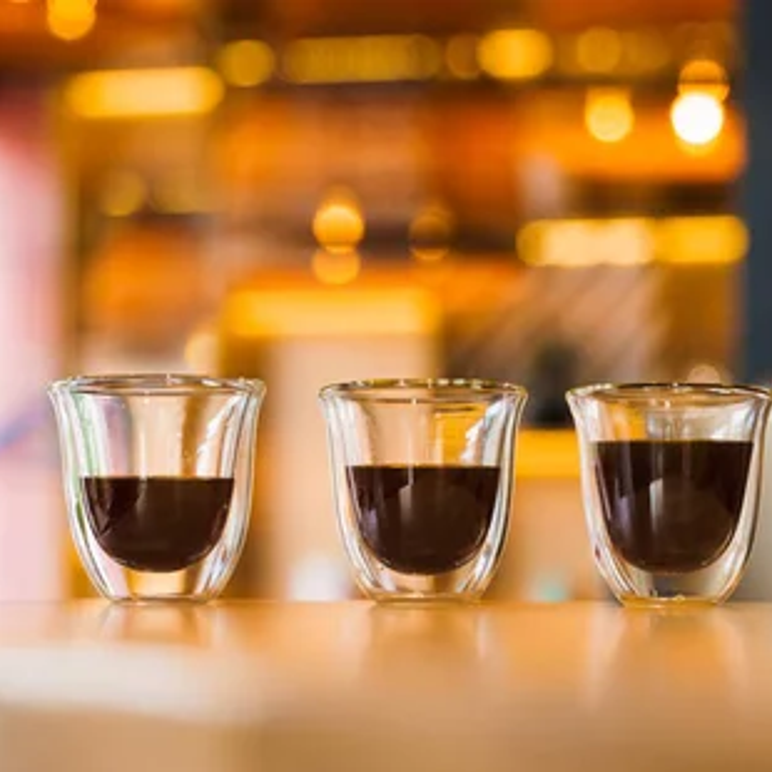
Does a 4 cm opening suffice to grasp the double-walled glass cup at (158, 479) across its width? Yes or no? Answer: No
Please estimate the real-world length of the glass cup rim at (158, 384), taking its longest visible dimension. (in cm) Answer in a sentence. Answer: The longest side of the glass cup rim at (158, 384) is approximately 6.2 cm.
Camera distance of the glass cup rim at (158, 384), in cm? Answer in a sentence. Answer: The distance from the camera to the glass cup rim at (158, 384) is 80.0 cm.
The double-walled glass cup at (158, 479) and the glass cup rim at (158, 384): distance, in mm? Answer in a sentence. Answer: The vector from the double-walled glass cup at (158, 479) to the glass cup rim at (158, 384) has a length of 30 mm.
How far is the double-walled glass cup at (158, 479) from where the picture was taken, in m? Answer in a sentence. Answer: Measured from the camera, the double-walled glass cup at (158, 479) is 0.789 m away.
